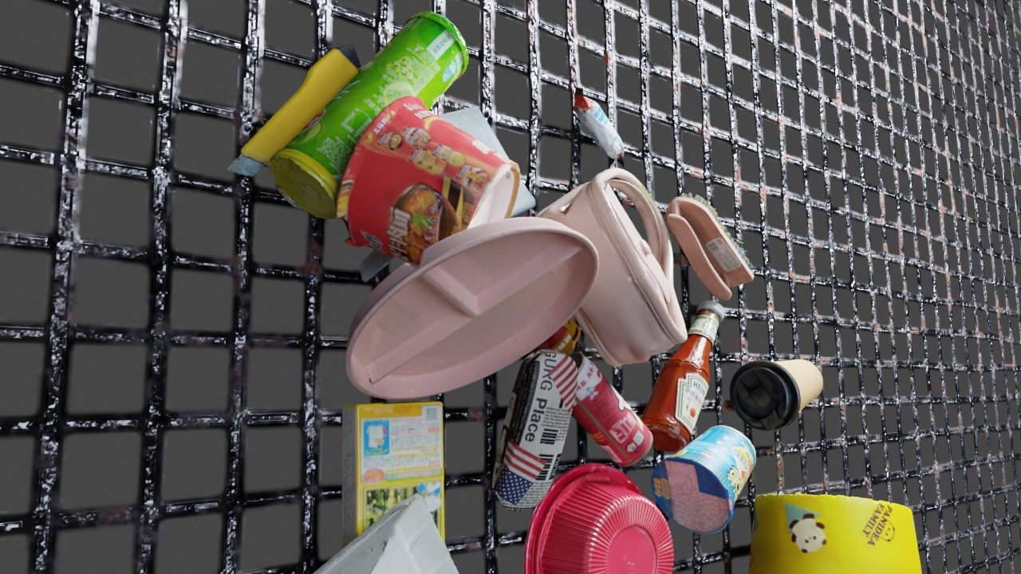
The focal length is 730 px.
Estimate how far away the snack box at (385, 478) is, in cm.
64.0
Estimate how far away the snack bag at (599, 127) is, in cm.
85.0
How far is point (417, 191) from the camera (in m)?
0.56
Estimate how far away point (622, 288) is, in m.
0.76
